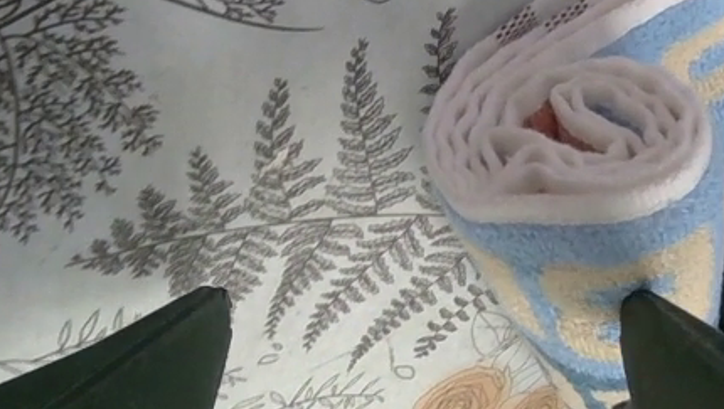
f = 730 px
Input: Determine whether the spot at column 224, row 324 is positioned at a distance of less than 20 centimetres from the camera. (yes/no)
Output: yes
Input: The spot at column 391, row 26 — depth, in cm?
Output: about 14.4 centimetres
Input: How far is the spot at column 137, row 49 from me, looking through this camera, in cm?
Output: about 12.7 centimetres
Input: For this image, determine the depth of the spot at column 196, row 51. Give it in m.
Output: about 0.132 metres
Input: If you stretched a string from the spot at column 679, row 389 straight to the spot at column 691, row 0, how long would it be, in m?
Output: about 0.084 metres
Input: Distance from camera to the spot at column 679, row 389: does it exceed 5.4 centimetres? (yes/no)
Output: yes
